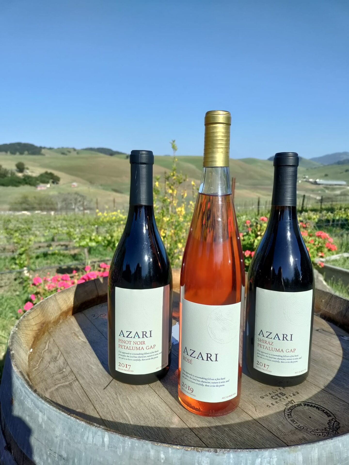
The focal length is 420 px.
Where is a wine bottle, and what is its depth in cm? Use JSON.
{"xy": [213, 285], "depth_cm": 50.5}
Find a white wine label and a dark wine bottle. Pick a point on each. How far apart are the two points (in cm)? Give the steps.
White wine label: at (210, 351), depth ≈ 45.5 cm
Dark wine bottle: at (139, 288), depth ≈ 55.4 cm
Offset in the image plane ≈ 10.1 cm
Depth offset = 55.4 - 45.5 = 9.9 cm
Total distance = √(offset in the image plane² + depth offset²) = √(10.1² + 9.9²) = 14.1 cm
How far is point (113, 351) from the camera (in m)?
0.525
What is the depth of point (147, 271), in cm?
56.4
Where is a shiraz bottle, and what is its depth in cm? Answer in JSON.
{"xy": [281, 289], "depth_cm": 55.3}
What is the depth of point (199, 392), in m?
0.462
